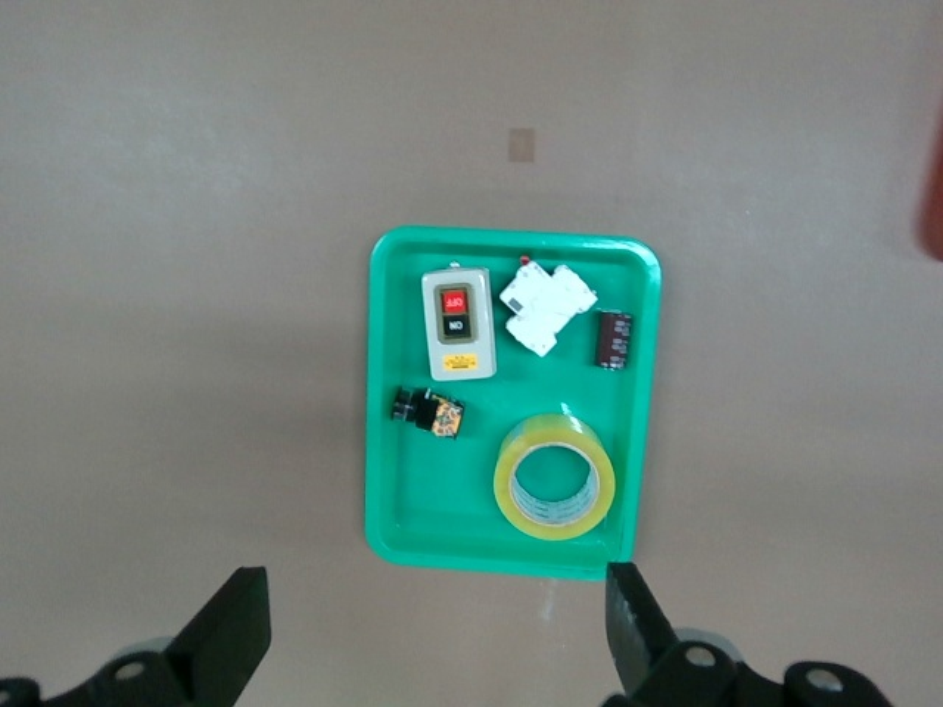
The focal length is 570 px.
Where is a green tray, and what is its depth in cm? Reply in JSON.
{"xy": [392, 442], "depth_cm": 56.8}
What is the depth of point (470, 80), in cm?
51.4
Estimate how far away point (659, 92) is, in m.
0.505
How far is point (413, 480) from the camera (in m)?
0.584
